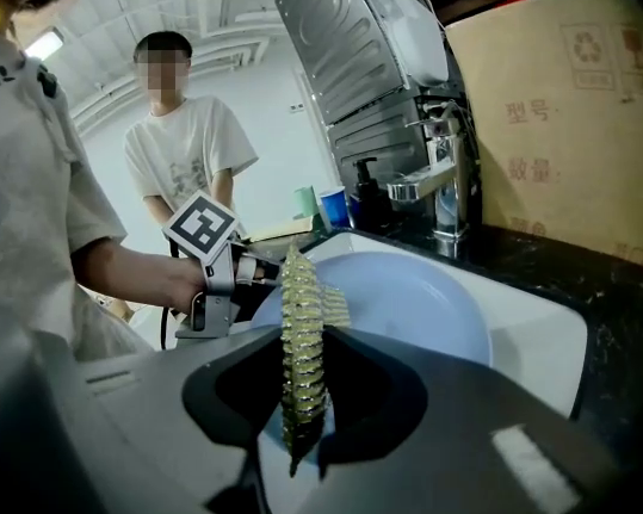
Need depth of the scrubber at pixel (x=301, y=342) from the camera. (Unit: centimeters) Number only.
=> 9
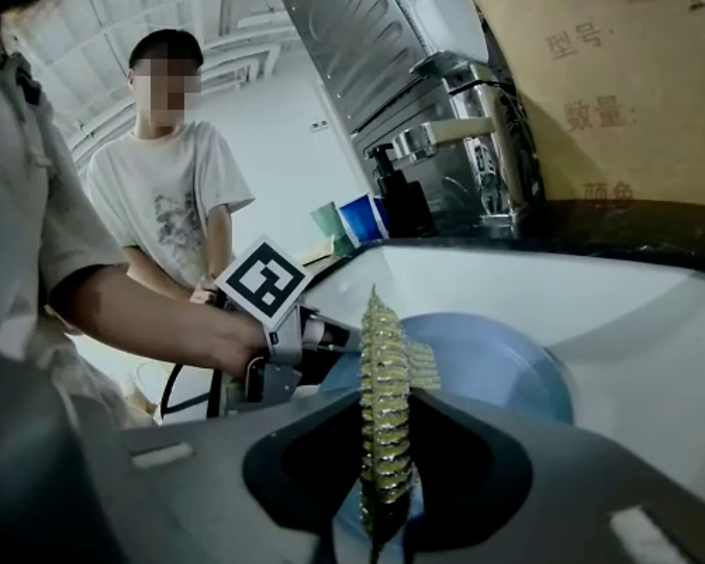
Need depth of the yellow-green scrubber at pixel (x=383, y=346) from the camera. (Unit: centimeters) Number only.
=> 9
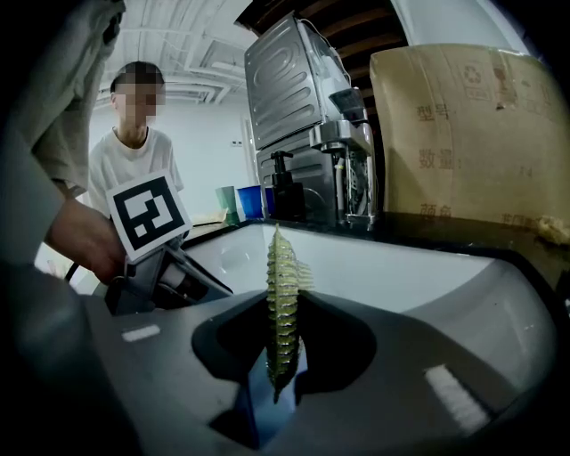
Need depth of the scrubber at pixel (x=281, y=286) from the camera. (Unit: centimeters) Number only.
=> 8
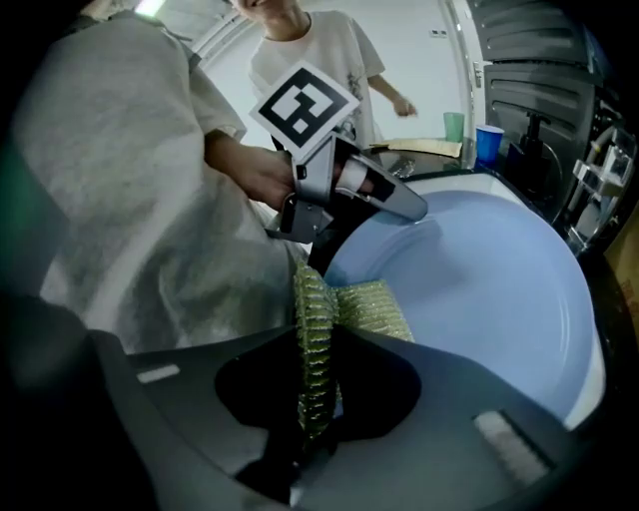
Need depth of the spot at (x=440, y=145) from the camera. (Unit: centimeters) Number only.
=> 28
